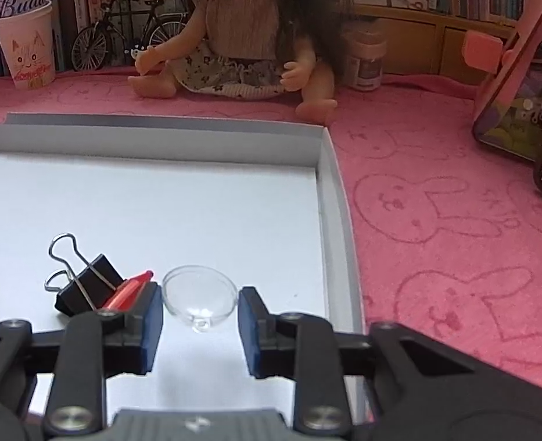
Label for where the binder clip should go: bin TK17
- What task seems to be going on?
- You seem to be holding a small clear round object over a white tray, either picking it up or placing it.
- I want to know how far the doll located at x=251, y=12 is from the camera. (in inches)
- Close to 15.6 in.
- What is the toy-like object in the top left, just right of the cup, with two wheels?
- It is a small black model bicycle.
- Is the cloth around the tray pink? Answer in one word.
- Yes
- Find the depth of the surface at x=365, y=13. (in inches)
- Roughly 18.6 in.
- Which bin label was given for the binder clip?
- Bin TK17
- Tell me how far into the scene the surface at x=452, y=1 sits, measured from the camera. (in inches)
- It's about 18.6 in away.
